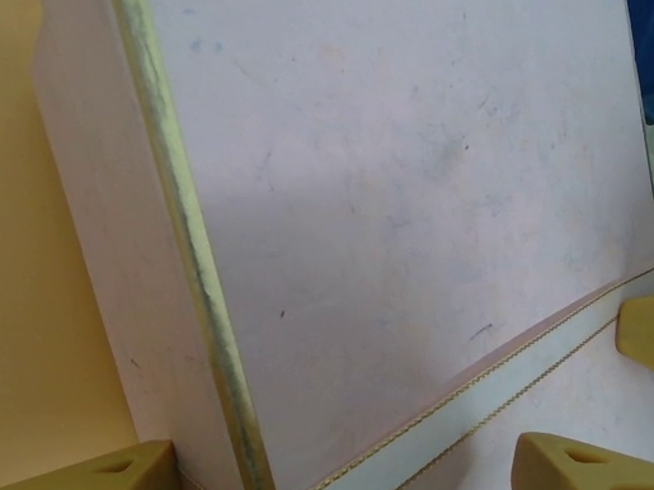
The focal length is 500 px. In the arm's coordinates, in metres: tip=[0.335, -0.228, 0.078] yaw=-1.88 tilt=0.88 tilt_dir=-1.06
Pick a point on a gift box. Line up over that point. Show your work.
Gift box: at (360, 197)
Spot straight below the gripper: (345, 457)
Error right in the image ≈ -0.010 m, after correcting for the viewing angle (in raw pixels, the point is right of the landing spot)
Error up in the image ≈ 0.045 m
Image right, in the arm's axes = (cos(yaw), sin(yaw)) = (cos(-1.88), sin(-1.88)) = (-0.304, -0.953)
Image up, in the arm's axes = (-sin(yaw), cos(yaw)) = (0.953, -0.304)
Move = error right · image right + error up · image up = -0.010 · (-0.304, -0.953) + 0.045 · (0.953, -0.304) = (0.046, -0.004) m
Target = tip + move = (0.335, -0.228) + (0.046, -0.004) = (0.381, -0.232) m
Distance to move = √(0.046² + (-0.004)²) = 0.046 m
Lined up to begin with (within 0.02 m)? 0.046 ≥ 0.02, so no
